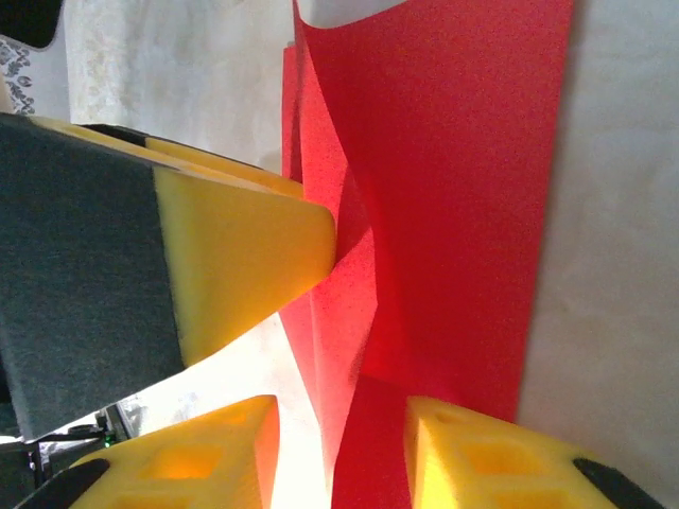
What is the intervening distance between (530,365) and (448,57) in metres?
0.07

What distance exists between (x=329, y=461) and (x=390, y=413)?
3.4 cm

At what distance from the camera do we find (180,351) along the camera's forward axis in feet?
0.24

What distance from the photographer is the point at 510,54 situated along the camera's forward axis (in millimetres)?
83

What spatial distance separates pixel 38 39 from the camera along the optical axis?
0.12 metres

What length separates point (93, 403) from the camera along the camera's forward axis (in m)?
0.07

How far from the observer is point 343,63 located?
0.12m

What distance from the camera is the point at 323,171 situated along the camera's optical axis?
4.83 inches

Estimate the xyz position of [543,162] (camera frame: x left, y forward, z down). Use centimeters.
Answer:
(-3.9, 8.0, -1.9)

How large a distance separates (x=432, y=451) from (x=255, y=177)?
0.09 meters

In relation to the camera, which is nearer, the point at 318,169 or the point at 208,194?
the point at 208,194

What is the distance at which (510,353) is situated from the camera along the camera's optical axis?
0.292ft

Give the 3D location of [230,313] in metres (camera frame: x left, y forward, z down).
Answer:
(0.020, 0.077, 0.010)

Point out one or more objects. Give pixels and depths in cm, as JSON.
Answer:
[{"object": "paper", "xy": [456, 159], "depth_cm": 9.5}]

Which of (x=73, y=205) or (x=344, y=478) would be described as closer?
(x=73, y=205)

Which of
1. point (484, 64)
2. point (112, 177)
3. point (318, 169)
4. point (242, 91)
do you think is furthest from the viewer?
point (242, 91)

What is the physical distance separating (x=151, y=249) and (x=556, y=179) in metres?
0.07

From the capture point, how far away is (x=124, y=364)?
7.3 centimetres
